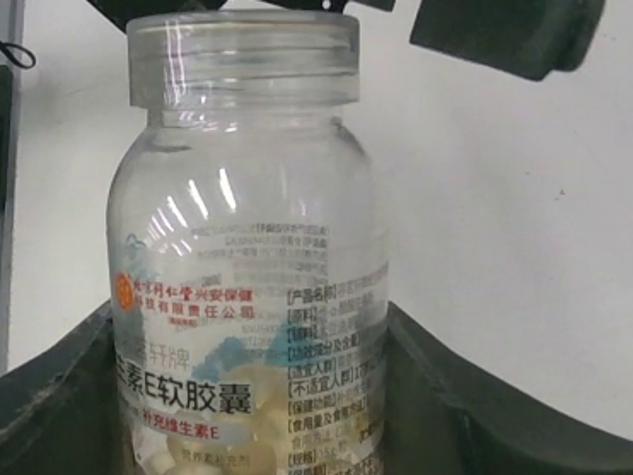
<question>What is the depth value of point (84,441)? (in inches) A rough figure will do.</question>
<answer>about 4 inches</answer>
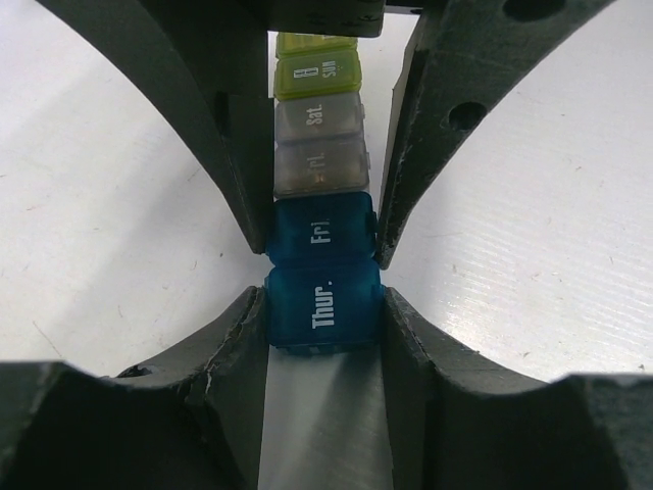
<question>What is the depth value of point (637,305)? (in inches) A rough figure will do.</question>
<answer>about 6 inches</answer>
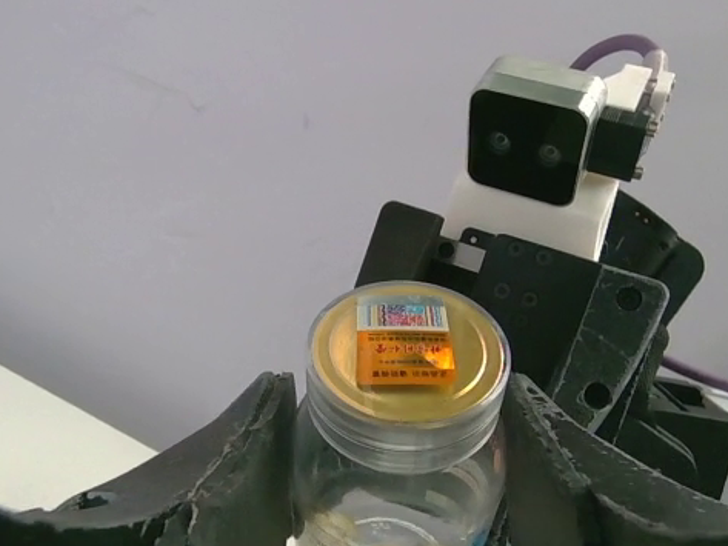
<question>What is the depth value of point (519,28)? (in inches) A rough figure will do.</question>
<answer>about 21 inches</answer>
